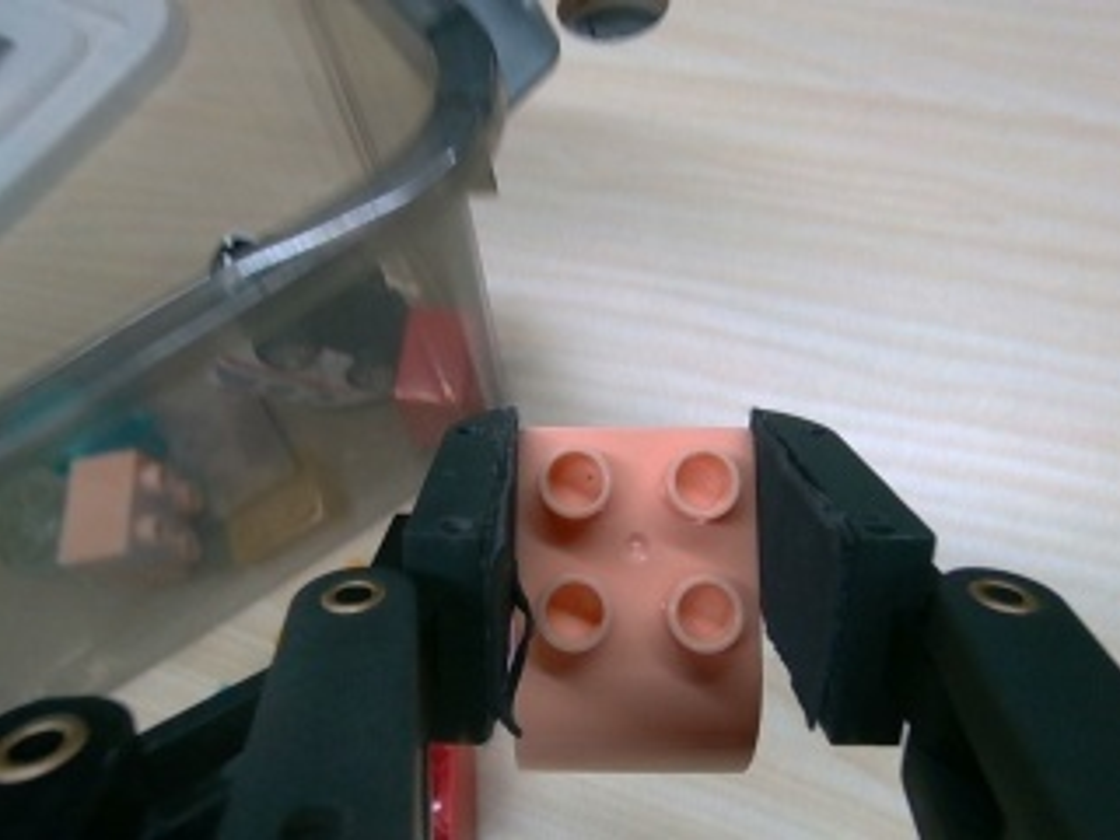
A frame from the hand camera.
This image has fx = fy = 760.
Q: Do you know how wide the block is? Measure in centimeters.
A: About 2.8 cm
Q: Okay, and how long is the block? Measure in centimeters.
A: About 4.2 cm
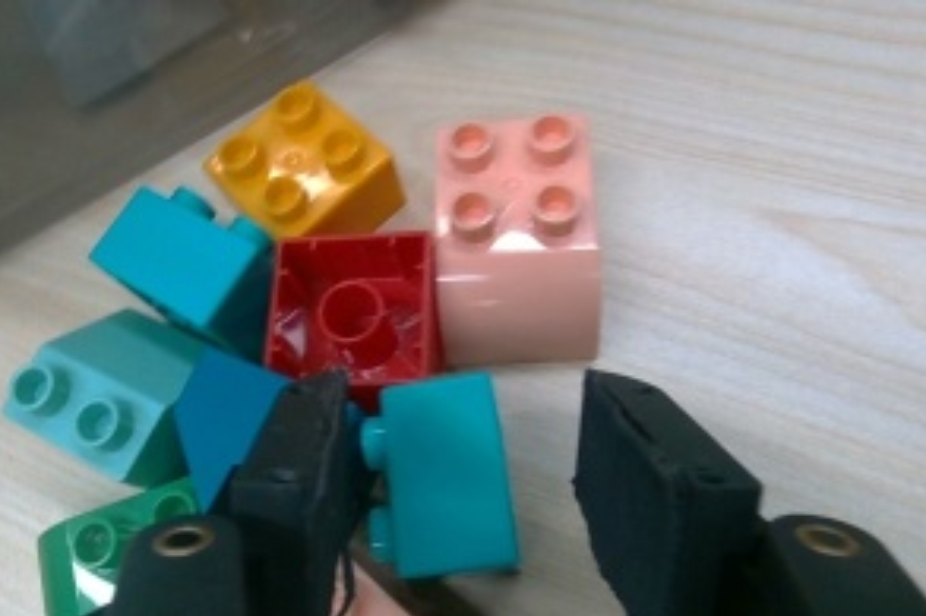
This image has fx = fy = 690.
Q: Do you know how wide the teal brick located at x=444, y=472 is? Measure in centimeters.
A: About 2.0 cm
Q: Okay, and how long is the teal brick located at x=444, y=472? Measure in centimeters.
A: About 3.1 cm
